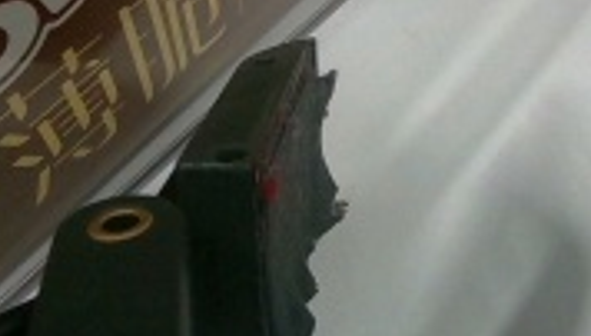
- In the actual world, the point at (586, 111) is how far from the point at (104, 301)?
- 3.8 inches
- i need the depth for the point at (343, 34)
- 5.4 inches
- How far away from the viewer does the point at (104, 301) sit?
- 2.4 inches
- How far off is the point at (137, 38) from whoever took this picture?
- 3.9 inches
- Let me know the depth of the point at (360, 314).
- 4.4 inches
